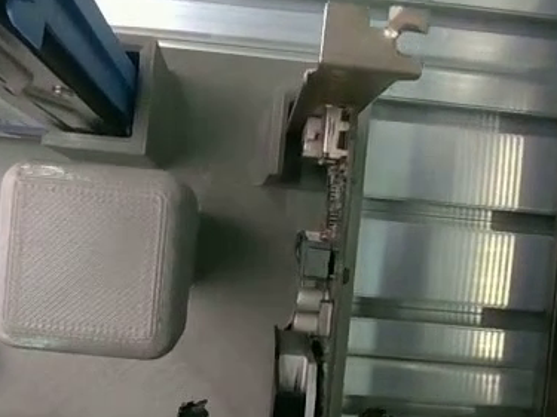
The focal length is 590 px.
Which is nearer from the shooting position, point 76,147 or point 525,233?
point 76,147

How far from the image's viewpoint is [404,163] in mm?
240

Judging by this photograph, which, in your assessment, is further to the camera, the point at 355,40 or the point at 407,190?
the point at 407,190

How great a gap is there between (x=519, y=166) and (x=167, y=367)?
0.534 ft

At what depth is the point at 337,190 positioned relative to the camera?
6.35 inches

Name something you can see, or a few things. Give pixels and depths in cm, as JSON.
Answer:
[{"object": "gpu", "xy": [317, 315], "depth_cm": 15.7}, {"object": "holder", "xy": [271, 140], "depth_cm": 19.0}, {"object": "square textured grey block", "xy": [92, 257], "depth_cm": 8.5}]

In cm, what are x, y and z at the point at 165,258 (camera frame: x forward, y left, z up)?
(8.7, 1.7, -0.8)

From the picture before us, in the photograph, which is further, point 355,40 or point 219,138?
point 219,138

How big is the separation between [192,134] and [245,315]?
73 mm

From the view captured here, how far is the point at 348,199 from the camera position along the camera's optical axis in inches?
5.85

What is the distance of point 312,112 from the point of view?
0.526 feet

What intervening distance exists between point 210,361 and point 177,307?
141 millimetres

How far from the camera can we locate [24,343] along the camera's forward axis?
8.6cm

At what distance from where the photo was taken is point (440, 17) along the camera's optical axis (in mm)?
245

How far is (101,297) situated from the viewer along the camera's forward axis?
0.279 feet

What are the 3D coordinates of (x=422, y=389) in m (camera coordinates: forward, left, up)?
(0.235, -0.058, -0.074)

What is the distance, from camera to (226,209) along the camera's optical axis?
0.746 feet

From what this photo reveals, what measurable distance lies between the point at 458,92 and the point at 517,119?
0.088 ft
